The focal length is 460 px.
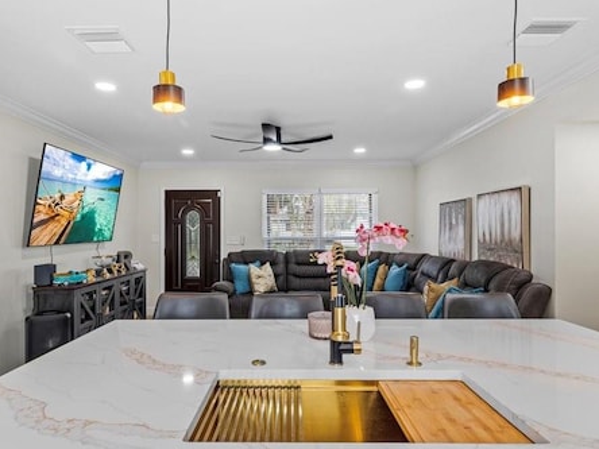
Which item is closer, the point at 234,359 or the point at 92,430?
the point at 92,430

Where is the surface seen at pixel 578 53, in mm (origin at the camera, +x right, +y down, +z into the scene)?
(1743, -1073, 2954)

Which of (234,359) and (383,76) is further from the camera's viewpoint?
(383,76)

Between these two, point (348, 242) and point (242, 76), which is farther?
point (348, 242)

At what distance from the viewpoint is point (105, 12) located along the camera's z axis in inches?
90.1

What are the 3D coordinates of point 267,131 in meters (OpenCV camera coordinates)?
(-0.32, -0.91, 4.49)

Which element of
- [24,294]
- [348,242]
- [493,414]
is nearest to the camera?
[493,414]

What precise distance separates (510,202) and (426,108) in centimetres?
112

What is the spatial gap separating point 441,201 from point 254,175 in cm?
282

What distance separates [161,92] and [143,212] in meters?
5.66

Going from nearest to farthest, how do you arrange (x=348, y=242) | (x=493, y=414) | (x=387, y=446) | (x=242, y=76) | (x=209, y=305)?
(x=387, y=446) < (x=493, y=414) < (x=209, y=305) < (x=242, y=76) < (x=348, y=242)

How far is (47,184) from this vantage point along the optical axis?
4.15m

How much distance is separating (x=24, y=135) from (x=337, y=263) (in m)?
3.71

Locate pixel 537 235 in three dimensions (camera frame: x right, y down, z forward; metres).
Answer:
(1.91, 0.09, 3.75)

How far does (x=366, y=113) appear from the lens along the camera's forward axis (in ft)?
14.2

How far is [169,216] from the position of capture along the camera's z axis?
709 cm

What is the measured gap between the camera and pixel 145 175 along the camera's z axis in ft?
23.3

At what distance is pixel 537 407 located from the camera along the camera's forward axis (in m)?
1.12

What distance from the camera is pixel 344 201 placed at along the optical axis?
7.15 metres

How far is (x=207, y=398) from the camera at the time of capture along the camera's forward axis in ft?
3.95

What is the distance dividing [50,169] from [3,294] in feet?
3.94

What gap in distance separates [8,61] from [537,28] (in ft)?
10.5

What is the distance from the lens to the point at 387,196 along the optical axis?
719 centimetres
